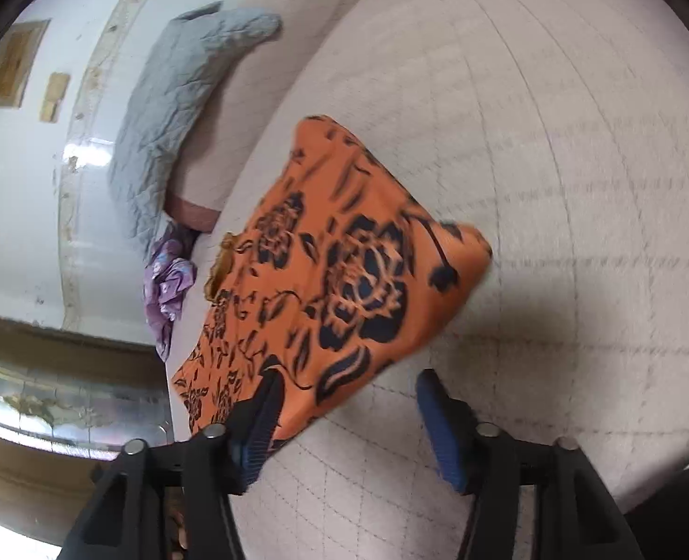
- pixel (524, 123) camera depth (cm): 11.9
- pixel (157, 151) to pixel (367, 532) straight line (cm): 74.2
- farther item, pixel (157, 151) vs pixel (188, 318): pixel (188, 318)
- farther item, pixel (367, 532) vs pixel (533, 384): pixel (367, 532)
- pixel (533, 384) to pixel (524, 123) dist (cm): 13.3
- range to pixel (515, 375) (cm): 10.4
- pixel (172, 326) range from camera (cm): 84.1
